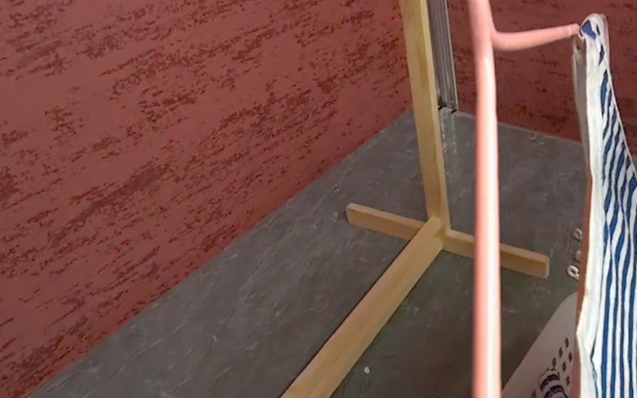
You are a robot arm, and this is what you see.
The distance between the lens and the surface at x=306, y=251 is 711 mm.
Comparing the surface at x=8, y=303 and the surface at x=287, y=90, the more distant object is the surface at x=287, y=90.
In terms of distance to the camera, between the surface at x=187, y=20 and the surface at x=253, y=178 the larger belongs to the surface at x=253, y=178.
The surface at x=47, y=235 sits 635 mm from the camera.
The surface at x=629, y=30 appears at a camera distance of 679 mm.
